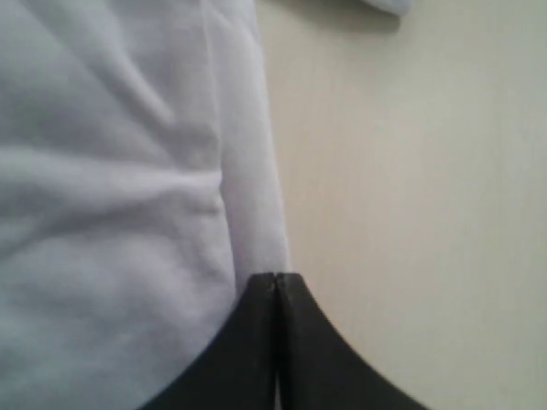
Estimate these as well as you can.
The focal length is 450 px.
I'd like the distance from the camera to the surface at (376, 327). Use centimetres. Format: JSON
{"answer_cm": 15.2}
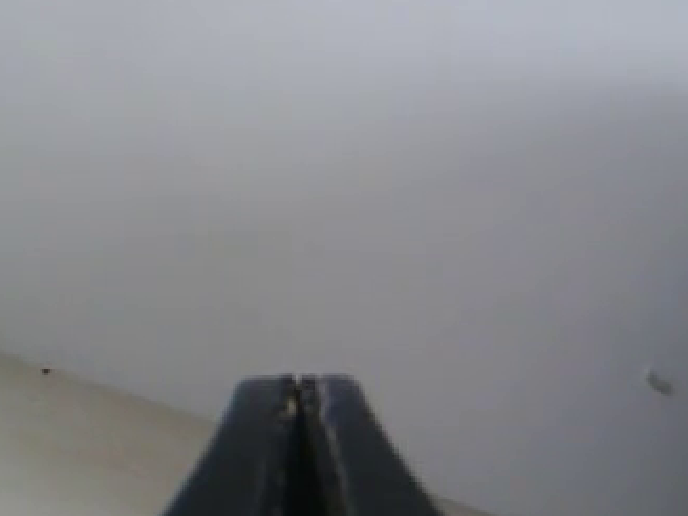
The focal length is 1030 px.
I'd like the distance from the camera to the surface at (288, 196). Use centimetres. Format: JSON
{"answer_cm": 67.6}
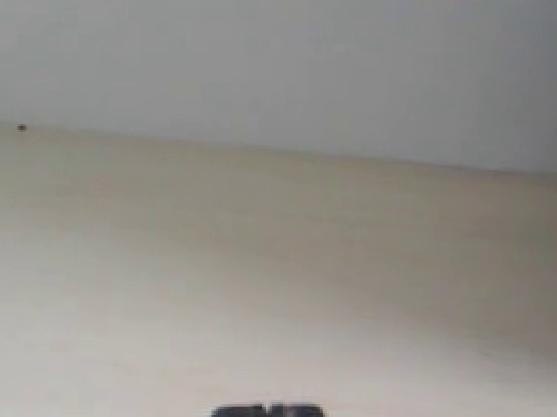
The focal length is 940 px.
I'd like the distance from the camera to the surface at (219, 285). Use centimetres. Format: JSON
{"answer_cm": 53.6}
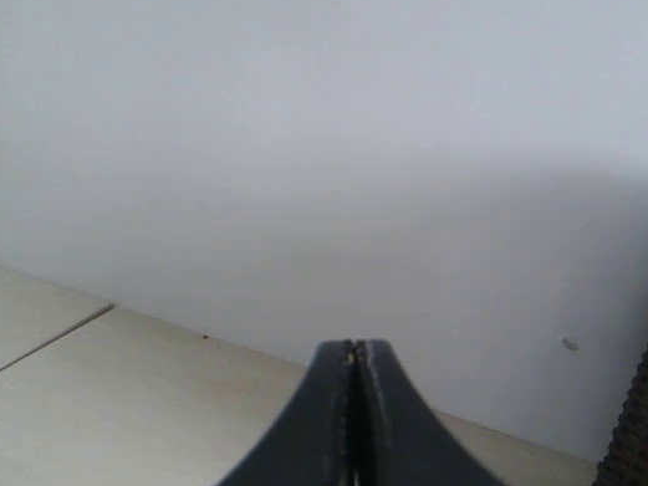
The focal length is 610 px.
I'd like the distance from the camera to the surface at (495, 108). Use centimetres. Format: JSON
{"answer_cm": 60.4}
